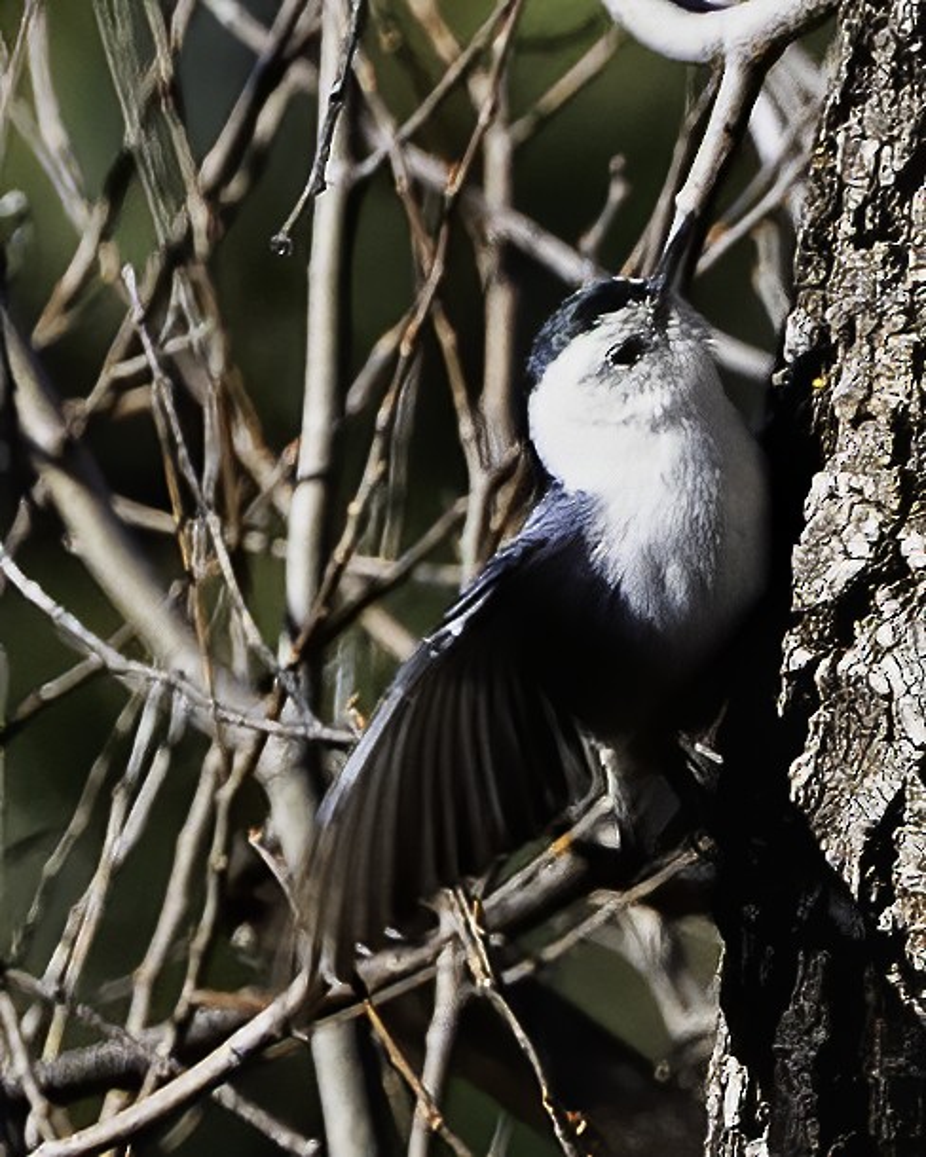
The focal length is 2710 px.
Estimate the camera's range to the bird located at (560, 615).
44.9 cm
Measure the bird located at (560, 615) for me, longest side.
13.6 cm
